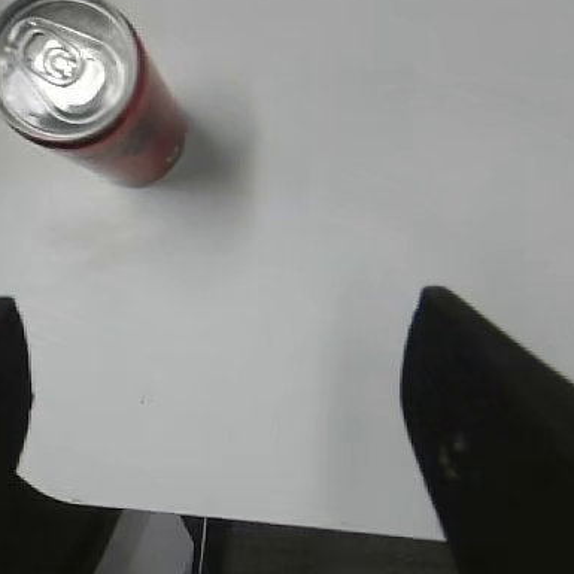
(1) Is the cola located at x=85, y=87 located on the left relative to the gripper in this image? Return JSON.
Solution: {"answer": true}
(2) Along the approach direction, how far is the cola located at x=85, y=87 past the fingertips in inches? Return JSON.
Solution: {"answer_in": 5.4}
